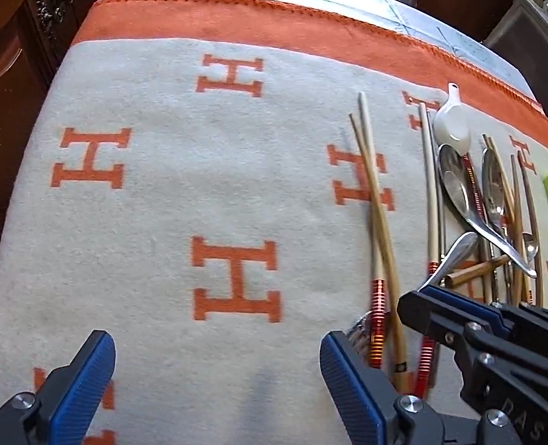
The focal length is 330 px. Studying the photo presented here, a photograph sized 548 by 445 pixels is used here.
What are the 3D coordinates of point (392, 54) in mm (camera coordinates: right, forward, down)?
(128, 293, -172)

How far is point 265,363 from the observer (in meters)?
0.158

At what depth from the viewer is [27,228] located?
14.9 centimetres

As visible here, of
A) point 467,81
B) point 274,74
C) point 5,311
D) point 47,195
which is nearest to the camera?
point 5,311

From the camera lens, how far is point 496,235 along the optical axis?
21.6cm

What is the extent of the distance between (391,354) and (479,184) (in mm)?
181

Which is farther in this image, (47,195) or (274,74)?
(274,74)

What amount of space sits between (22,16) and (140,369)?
398 mm

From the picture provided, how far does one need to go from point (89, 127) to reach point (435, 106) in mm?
294

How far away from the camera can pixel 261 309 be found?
0.168 meters

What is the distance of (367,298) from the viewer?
7.34 inches

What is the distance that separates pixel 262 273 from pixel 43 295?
0.120 m

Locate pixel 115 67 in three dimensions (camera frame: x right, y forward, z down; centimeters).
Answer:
(-11.2, 20.5, -12.0)

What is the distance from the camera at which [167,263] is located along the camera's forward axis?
0.537 ft

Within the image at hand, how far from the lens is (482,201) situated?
24.1cm

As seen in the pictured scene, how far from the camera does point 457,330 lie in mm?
127

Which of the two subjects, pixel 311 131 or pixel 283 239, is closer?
pixel 283 239
